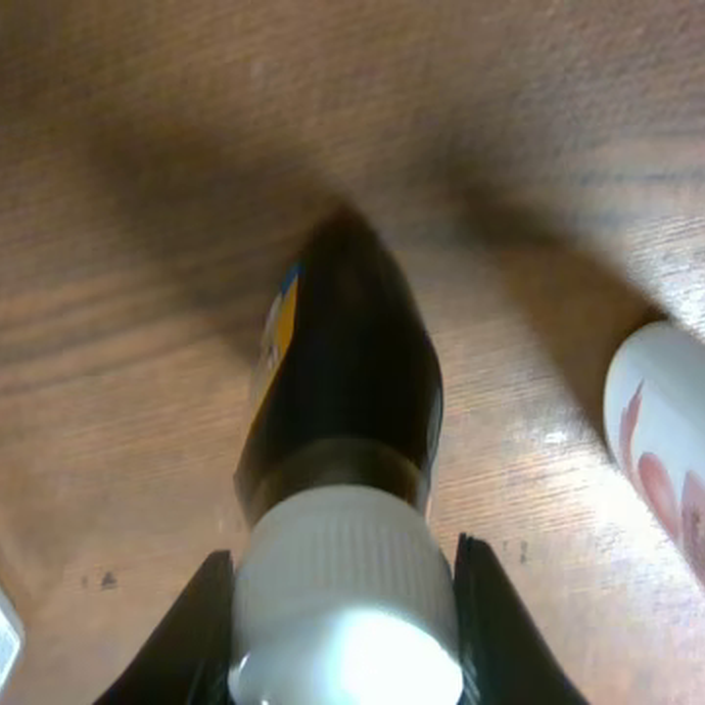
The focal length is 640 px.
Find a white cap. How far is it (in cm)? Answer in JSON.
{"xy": [345, 608], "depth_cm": 6.9}
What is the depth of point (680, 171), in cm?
15.7
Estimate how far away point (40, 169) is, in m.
0.161
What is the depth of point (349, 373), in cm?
10.4
